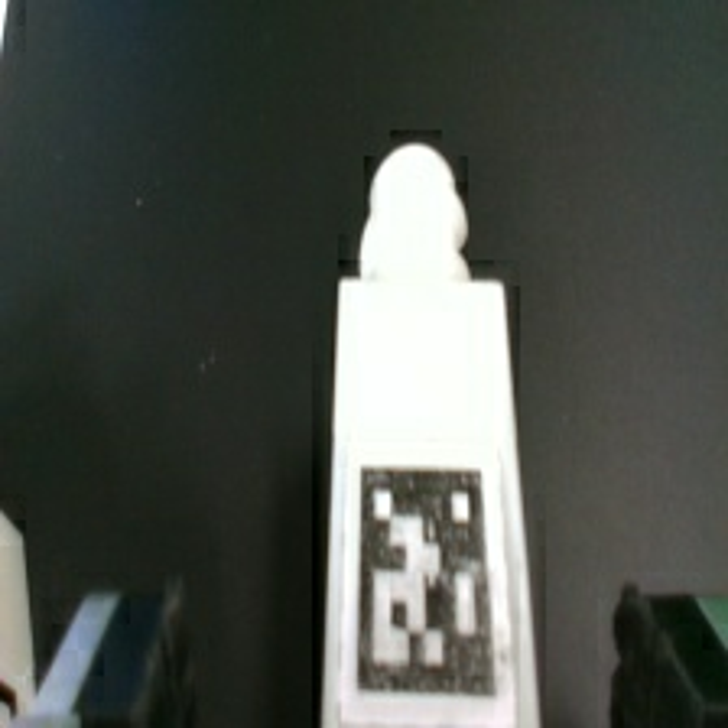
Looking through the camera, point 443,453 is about 8.2 centimetres away.
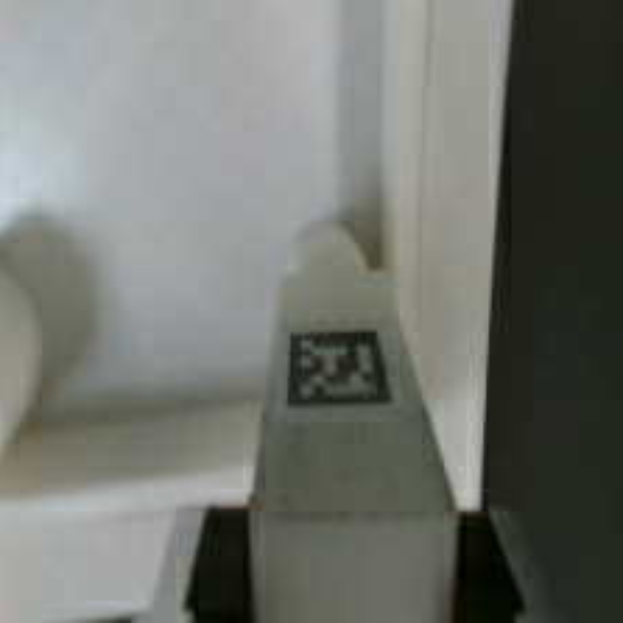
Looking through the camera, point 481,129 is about 11.8 centimetres away.
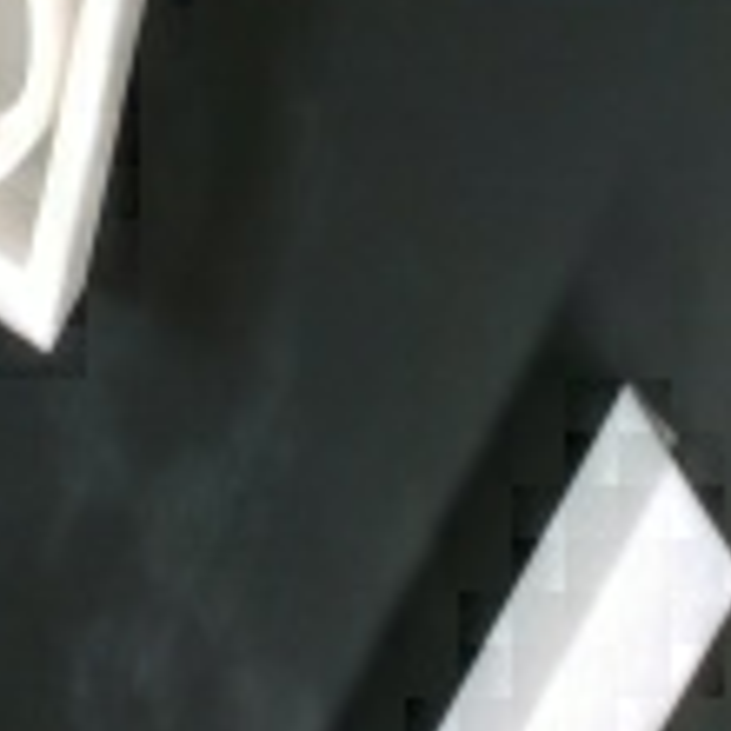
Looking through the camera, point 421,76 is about 21.3 centimetres away.
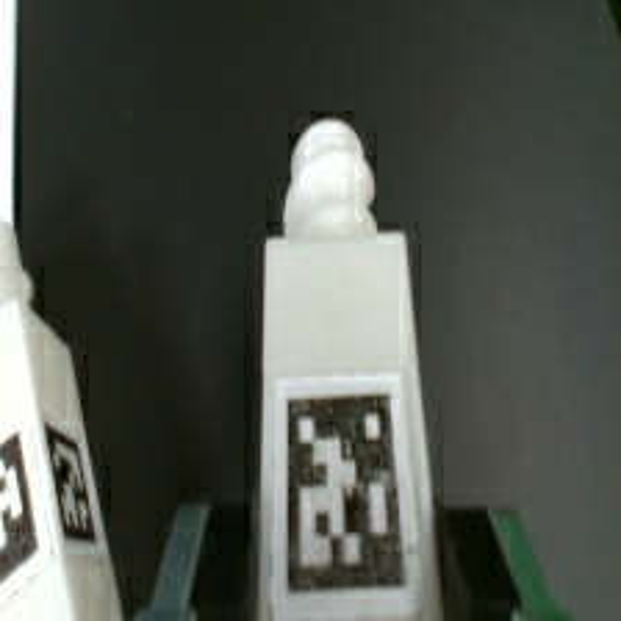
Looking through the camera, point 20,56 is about 17.9 centimetres away.
